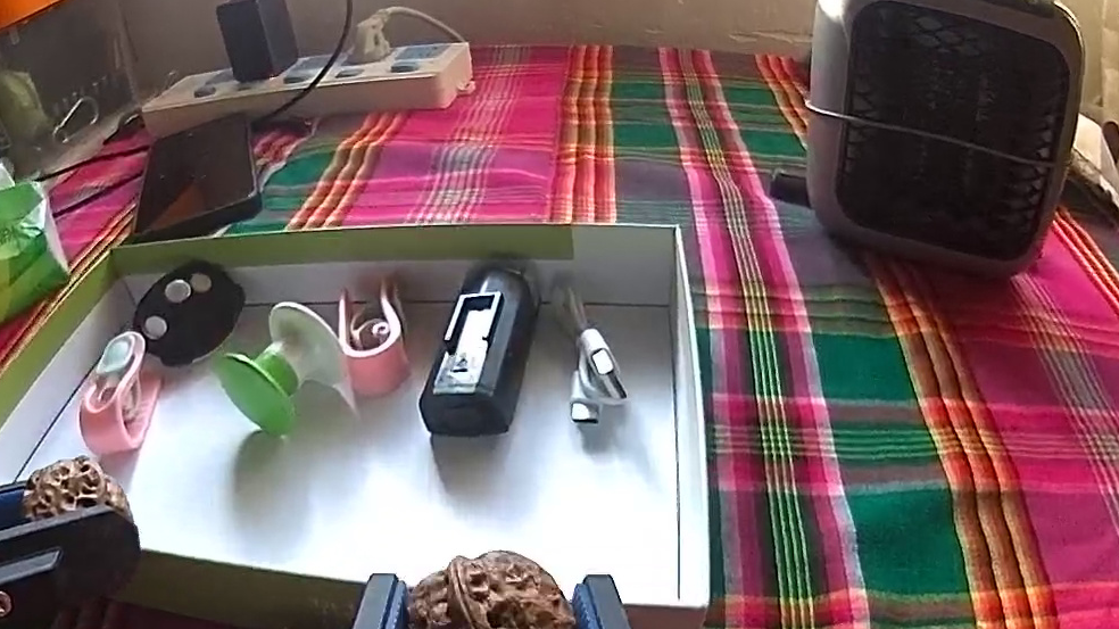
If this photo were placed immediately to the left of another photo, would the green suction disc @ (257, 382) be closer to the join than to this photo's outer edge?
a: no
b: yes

a

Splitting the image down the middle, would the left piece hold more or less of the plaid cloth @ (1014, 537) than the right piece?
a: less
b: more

a

